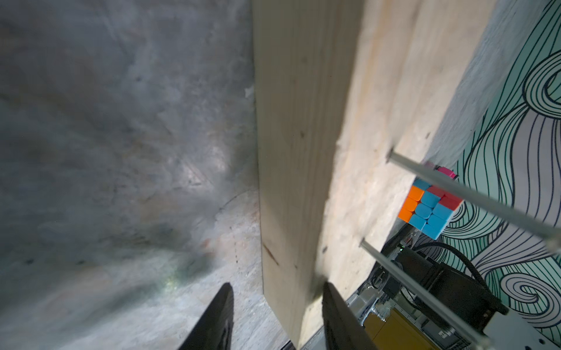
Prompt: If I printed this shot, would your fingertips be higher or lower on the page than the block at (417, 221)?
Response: Lower

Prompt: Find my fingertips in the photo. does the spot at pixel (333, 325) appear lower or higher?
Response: Lower

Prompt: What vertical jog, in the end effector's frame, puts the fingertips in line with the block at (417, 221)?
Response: Down by 0.089 m

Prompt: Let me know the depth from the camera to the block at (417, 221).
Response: 0.279 m

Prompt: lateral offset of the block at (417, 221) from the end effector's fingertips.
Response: Right by 0.201 m

